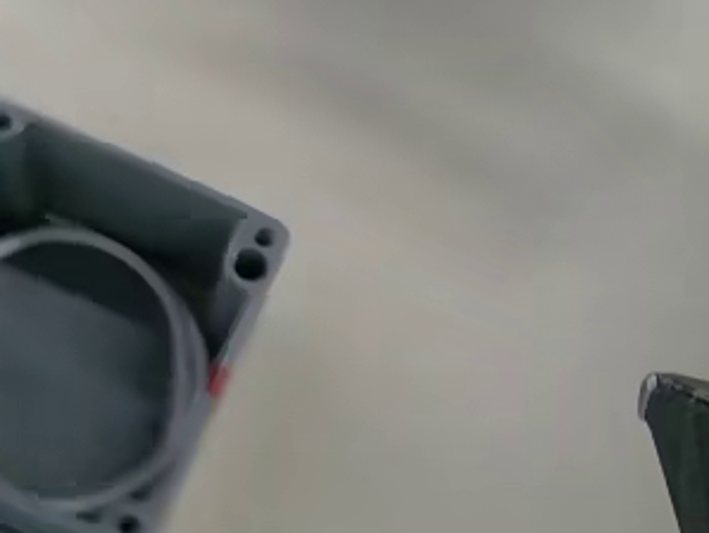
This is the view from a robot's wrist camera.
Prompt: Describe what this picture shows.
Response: A grey plastic housing with holes at its corners and a small red mark on its edge is partly in view on the left, with a dark gripper tip at the lower right against a pale background.

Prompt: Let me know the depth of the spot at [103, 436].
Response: About 20.5 centimetres

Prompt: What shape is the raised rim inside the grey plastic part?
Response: Round, like a ring

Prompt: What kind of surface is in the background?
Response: It is a plain, pale surface with soft shadows across it.

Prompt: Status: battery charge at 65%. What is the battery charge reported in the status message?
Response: 65%

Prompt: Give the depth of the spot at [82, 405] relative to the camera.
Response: About 20.8 centimetres

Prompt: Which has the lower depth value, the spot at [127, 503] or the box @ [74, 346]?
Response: The spot at [127, 503]

